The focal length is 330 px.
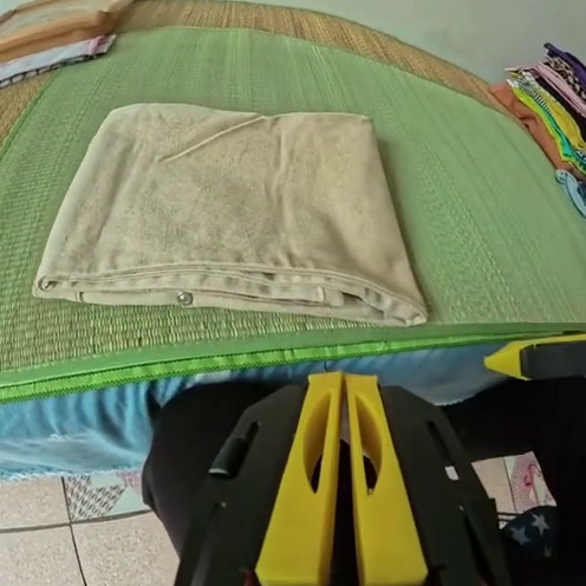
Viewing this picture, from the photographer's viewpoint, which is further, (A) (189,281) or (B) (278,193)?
(B) (278,193)

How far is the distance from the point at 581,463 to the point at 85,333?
2.843 feet

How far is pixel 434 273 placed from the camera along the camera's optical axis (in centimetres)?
57.2

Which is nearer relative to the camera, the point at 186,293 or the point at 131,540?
the point at 186,293

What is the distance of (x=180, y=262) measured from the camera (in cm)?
41.1

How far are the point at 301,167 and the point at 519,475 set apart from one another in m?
1.846

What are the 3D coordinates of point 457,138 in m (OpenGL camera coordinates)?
(0.492, 0.523, -0.960)

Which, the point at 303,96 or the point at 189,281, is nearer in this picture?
the point at 189,281

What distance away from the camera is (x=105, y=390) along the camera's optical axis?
0.365 meters

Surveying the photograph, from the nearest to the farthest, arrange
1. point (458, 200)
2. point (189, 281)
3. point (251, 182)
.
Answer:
1. point (189, 281)
2. point (251, 182)
3. point (458, 200)

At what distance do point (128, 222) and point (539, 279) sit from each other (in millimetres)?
859

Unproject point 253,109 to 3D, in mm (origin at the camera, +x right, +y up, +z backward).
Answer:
(-99, 427, -739)

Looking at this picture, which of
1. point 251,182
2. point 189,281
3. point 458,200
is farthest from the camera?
point 458,200

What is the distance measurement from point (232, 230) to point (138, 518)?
3.562ft

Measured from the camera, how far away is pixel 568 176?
1110 mm

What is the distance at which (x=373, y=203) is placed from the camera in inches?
23.86

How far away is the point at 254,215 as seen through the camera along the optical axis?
518mm

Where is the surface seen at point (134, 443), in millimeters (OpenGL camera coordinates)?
(-261, -219, -464)

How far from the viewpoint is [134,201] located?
46.1 cm

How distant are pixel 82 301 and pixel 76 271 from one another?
0.041m

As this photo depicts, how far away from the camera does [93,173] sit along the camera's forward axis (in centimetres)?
47.3

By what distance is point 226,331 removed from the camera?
421mm

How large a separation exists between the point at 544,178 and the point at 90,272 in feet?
4.859
